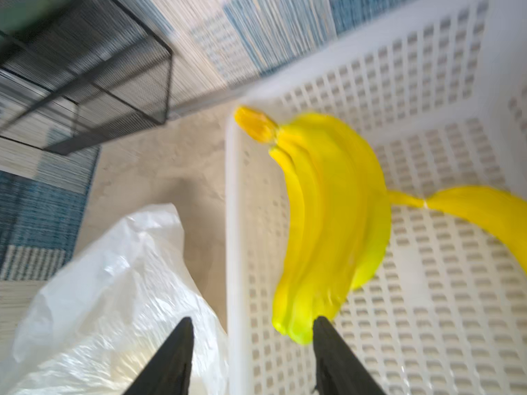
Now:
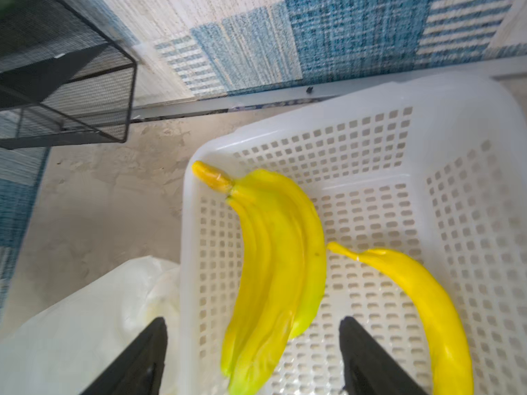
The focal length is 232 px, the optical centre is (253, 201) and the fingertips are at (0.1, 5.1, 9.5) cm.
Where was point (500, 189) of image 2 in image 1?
out of view
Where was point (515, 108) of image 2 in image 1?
out of view
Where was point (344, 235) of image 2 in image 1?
[405, 185]
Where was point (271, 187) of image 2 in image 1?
[320, 125]
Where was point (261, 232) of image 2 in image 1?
[310, 177]
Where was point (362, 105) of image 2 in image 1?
[422, 11]
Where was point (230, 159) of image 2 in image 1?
[272, 107]
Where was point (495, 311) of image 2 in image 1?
out of view
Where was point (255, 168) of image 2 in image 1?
[299, 115]
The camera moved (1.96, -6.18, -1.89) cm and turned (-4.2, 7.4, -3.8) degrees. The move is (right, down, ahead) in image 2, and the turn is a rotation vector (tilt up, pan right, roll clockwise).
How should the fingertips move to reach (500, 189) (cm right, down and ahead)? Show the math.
Same point in image 1: out of view, so can't triangulate
Depth ~ 16.7 cm
Right of the camera = (x - centre x) * depth / focal length = (500 - 253) * 16.7 / 232 = 17.8 cm
Down from the camera = (y - centre y) * depth / focal length = (189 - 201) * 16.7 / 232 = -0.9 cm
Offset = (right, down, depth) - fingertips = (17.8, -0.9, 16.7) - (0.1, 5.1, 9.5) = (17.7, -6.0, 7.2) cm
Would closing now pinch that exact spot? no
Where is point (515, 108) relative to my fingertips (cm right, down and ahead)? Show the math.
Same point in image 1: out of view, so can't triangulate
Depth ~ 16.3 cm
Right of the camera ~ 18.5 cm
Down from the camera ~ -6.1 cm
Offset = (right, down, depth) - fingertips = (18.5, -6.1, 16.3) - (0.1, 5.1, 9.5) = (18.4, -11.2, 6.8) cm
Would closing now pinch that exact spot? no
